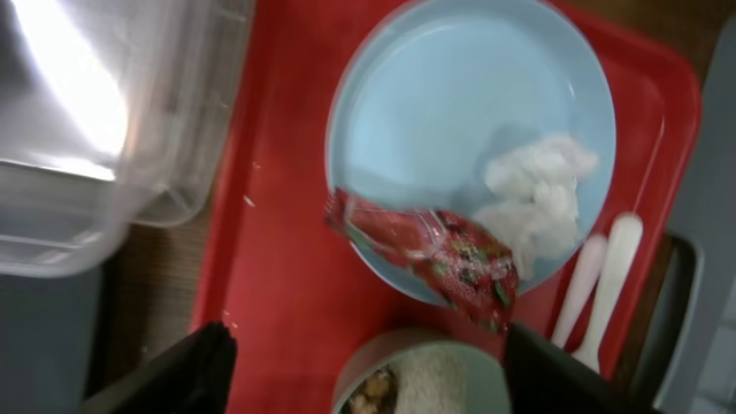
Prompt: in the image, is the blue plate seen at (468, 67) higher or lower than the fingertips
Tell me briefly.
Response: In the image, the blue plate seen at (468, 67) appears higher than the fingertips.

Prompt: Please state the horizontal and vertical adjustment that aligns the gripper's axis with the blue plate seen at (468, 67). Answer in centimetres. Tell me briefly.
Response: You'd move 6.1 centimetres right and 5.0 centimetres up.

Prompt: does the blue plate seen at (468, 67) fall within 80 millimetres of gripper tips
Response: no

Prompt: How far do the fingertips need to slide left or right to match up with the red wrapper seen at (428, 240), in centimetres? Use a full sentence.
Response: The off-center distance of the red wrapper seen at (428, 240) from the gripper centerline is 3.3 centimetres right.

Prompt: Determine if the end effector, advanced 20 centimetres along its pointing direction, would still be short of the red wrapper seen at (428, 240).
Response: no

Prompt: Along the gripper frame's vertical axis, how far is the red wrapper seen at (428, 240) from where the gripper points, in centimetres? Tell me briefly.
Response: The gripper should go 3.5 centimetres down.

